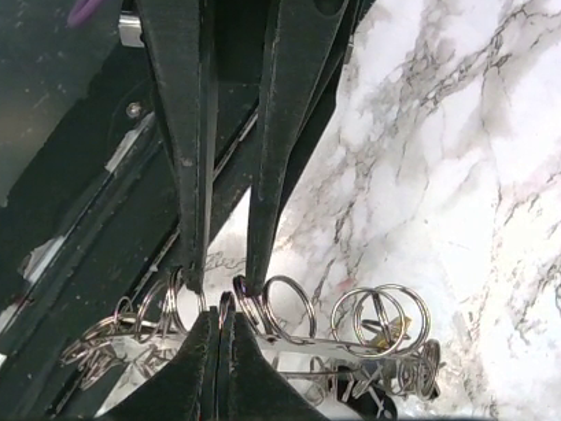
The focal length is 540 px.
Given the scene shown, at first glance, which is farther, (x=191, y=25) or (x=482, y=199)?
(x=482, y=199)

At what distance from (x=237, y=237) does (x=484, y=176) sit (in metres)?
0.165

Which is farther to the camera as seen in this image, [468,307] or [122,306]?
[122,306]

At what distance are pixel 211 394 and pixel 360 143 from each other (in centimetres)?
30.3

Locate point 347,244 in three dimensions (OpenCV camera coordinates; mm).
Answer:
(43, 23, 352)

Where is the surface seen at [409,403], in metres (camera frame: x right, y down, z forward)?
(0.077, 0.116, 0.320)

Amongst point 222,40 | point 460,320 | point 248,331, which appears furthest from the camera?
point 460,320

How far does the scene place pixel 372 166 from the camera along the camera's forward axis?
0.369 meters

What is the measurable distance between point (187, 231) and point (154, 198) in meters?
0.243

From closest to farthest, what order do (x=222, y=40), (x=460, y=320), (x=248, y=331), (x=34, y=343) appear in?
(x=248, y=331), (x=222, y=40), (x=460, y=320), (x=34, y=343)

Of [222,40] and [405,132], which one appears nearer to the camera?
[222,40]

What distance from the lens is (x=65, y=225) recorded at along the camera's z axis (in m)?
0.376

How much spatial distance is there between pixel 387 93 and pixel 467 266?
13.1cm

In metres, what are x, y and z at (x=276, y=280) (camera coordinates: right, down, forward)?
(-0.003, 0.043, 0.332)

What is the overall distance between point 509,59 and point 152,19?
321 mm

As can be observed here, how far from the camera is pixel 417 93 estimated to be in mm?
384

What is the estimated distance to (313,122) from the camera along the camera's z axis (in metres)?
0.186

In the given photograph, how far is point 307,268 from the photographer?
0.350 meters

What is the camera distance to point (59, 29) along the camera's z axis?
435mm

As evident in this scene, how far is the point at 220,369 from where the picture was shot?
10.1cm

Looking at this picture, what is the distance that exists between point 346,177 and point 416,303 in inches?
3.74

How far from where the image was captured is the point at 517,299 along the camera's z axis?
12.99 inches

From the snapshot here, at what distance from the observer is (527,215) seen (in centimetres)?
34.7
